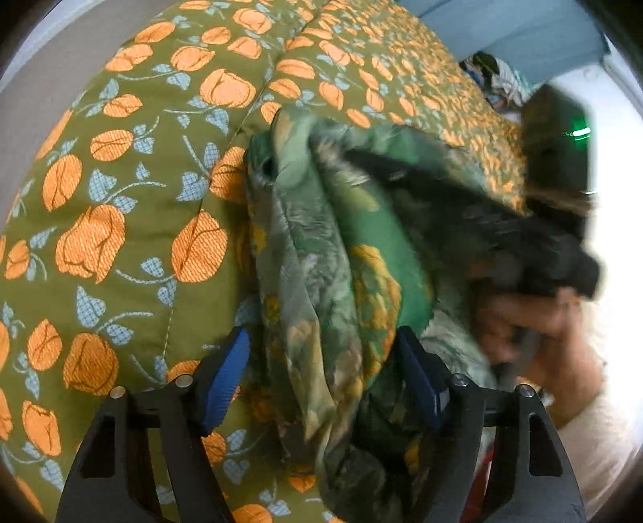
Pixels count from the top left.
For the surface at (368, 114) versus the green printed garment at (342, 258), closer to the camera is the green printed garment at (342, 258).
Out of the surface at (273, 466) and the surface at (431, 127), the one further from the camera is the surface at (431, 127).
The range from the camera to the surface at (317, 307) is 0.11 m.
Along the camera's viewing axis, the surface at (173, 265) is 0.12 m out.
